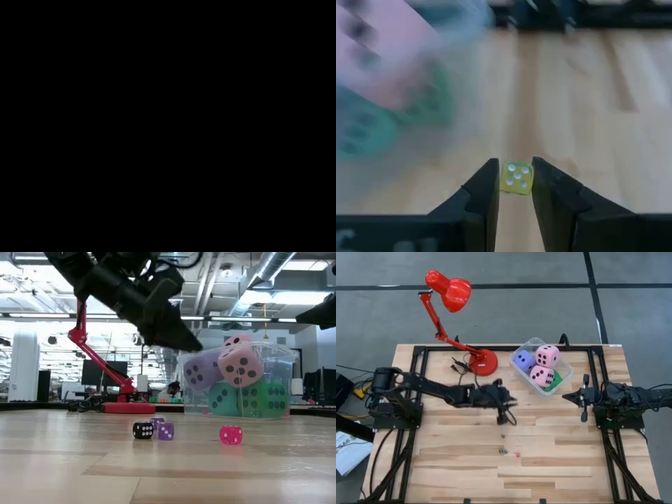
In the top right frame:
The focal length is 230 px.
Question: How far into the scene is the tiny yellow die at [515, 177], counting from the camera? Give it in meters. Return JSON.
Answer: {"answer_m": 0.102}

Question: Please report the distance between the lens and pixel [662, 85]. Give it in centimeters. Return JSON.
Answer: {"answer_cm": 33.3}

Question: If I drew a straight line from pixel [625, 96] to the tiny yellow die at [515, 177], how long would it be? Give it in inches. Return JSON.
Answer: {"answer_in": 11.1}

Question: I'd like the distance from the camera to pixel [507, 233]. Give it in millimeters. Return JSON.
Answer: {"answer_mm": 213}

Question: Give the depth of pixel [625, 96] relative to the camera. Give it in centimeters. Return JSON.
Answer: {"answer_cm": 32.2}

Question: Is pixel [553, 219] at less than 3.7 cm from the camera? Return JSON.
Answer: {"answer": false}

